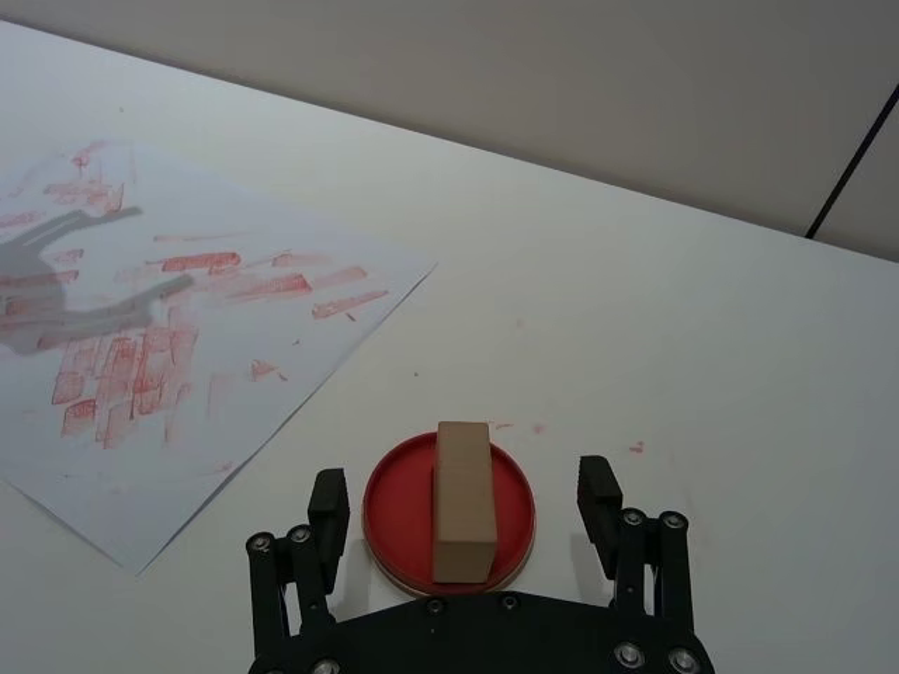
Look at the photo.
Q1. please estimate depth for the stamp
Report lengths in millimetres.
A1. 180 mm

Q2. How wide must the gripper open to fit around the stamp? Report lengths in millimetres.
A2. 20 mm

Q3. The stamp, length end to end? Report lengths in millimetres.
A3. 55 mm

